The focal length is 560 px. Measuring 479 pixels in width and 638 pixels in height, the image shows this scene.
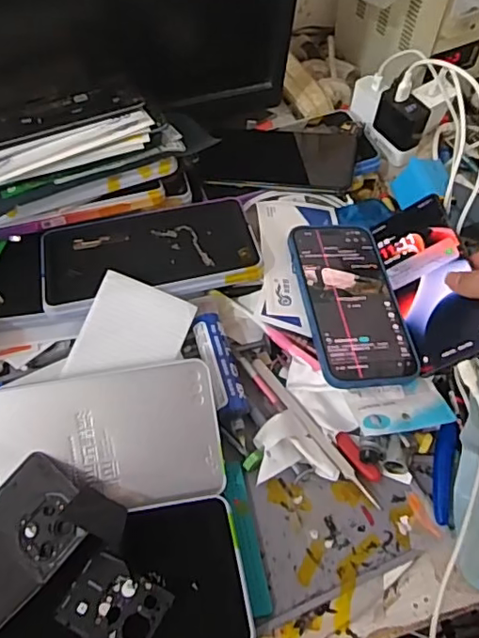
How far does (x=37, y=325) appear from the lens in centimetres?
47.6

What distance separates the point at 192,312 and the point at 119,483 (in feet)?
0.47

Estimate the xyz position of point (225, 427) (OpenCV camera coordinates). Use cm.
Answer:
(-1.1, 8.4, 43.7)

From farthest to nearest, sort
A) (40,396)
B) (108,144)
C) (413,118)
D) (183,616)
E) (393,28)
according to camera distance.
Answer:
(393,28) > (413,118) > (108,144) > (40,396) > (183,616)

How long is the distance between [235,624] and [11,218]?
14.08 inches

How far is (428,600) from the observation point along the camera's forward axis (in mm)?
395

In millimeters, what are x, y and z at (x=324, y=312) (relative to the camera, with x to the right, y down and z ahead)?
(71, -6, 473)

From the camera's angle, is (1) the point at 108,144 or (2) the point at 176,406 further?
(1) the point at 108,144

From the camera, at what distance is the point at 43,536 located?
37.7cm

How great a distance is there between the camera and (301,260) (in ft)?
1.62

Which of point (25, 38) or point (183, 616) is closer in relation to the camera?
point (183, 616)

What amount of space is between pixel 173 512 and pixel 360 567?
13.9cm

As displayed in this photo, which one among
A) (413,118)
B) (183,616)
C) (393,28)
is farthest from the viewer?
(393,28)

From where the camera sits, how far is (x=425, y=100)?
22.96 inches

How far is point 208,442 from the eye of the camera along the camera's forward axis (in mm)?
419

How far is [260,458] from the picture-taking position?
431 mm

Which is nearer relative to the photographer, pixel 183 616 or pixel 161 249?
pixel 183 616

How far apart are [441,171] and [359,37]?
26.2cm

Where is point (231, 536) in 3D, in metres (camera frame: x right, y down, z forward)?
(-0.006, 0.151, 0.387)

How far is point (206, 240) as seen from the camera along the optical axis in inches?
20.14

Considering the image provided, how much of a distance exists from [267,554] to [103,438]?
0.477 feet

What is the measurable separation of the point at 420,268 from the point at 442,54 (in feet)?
0.99

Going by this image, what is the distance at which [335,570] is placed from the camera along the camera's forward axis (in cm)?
39.8
